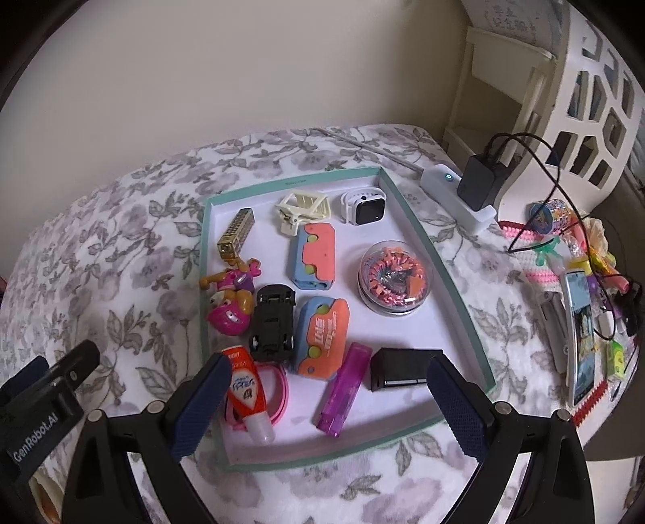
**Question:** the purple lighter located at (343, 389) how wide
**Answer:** 2.0 cm.

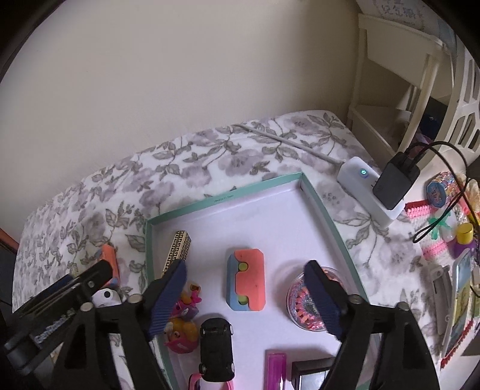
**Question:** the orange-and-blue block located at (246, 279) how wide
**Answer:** 4.2 cm.

